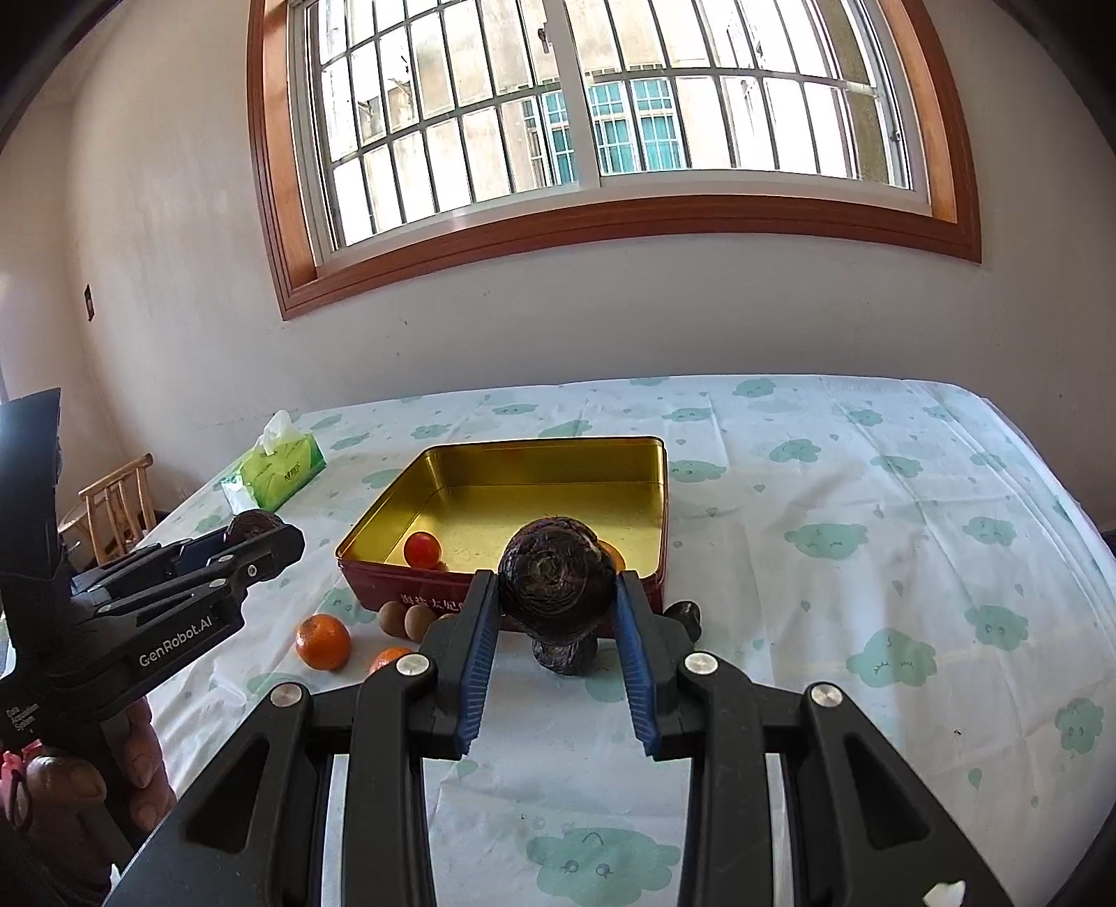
Assuming the axes x forward, y left, z up, what is the location of the green tissue pack in cm relative to the camera?
(49.4, 36.3, 2.2)
